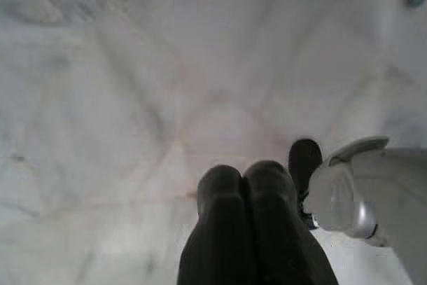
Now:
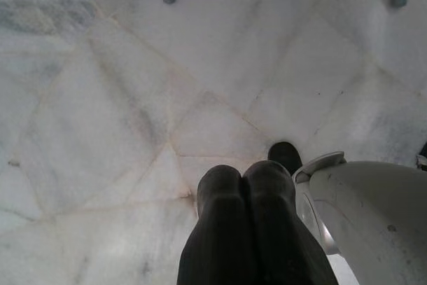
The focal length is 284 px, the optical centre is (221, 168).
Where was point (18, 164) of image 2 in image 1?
[23, 159]
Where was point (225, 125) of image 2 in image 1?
[235, 123]
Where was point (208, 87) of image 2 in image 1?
[219, 84]
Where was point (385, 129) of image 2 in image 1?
[396, 131]
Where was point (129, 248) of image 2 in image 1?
[135, 246]
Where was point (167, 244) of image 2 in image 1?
[174, 242]
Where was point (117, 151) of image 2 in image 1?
[124, 147]
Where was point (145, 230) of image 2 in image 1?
[151, 227]
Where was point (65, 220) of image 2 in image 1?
[70, 216]
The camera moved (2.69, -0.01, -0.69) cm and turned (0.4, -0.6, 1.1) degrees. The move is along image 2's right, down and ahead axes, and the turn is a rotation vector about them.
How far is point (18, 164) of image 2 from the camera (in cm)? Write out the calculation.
In image 1: (23, 159)
Lens distortion: small
Corrected for the turn = (23, 159) rotated by (-0.4, 0.6, -1.1) degrees = (27, 165)
Disparity in x = 27 - 18 = 9 px, too small to triangulate
Depth ~ 69.1 cm
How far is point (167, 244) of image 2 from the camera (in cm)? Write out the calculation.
In image 1: (174, 242)
Lens distortion: small
Corrected for the turn = (174, 242) rotated by (-0.4, 0.6, -1.1) degrees = (178, 245)
Disparity in x = 178 - 167 = 11 px
Pixels from centre = 178 - 221 = -43 px
Depth = (focal length * move right - pixels from centre * move ahead) / disparity = (284 * 2.69 - (-43) * (-0.69)) / 11 = (763.96 - 29.67) / 11 = 734.29 / 11 = 66.8 cm
